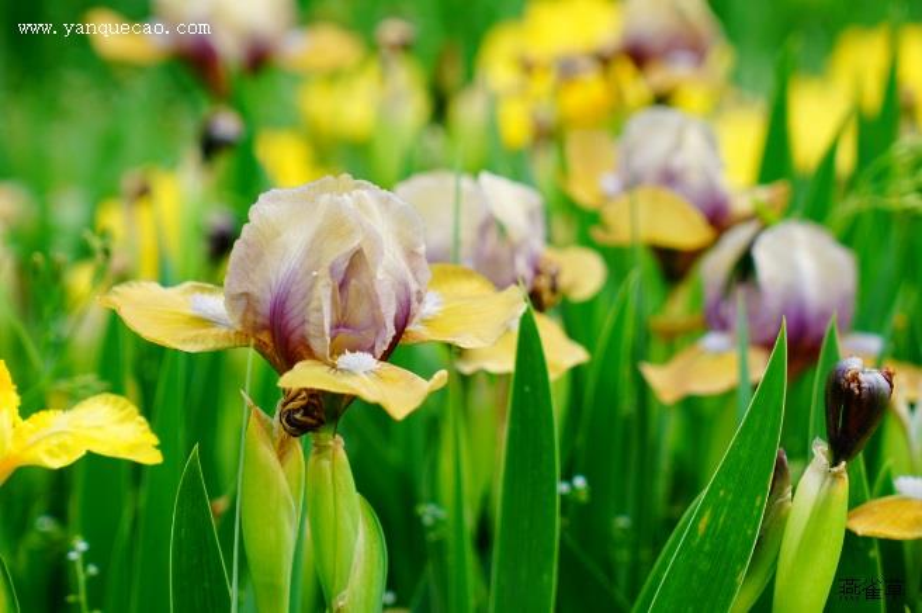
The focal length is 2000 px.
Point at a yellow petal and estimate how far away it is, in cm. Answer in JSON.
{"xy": [366, 383], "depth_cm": 31.4}
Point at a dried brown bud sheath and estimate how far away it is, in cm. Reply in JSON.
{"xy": [855, 405], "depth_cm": 32.9}
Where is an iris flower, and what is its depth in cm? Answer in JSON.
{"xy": [328, 301], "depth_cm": 32.3}
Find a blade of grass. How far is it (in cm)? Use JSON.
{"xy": [730, 504], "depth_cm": 33.0}
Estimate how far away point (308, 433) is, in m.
0.331
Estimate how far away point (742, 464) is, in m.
0.330
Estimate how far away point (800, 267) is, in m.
0.412
